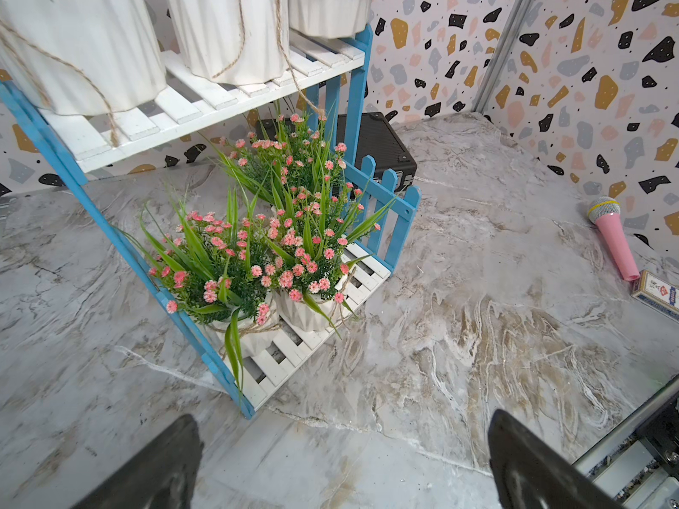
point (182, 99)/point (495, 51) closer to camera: point (182, 99)
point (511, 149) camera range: 75.1 cm
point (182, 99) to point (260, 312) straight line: 16.7 cm
